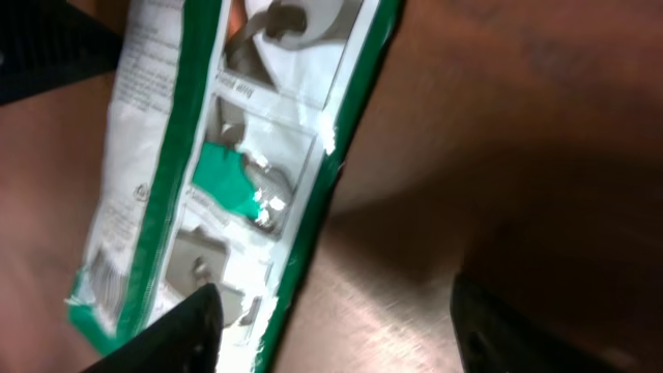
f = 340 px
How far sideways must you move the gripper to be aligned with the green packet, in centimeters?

left by 2.8

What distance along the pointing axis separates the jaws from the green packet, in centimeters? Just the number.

4.8

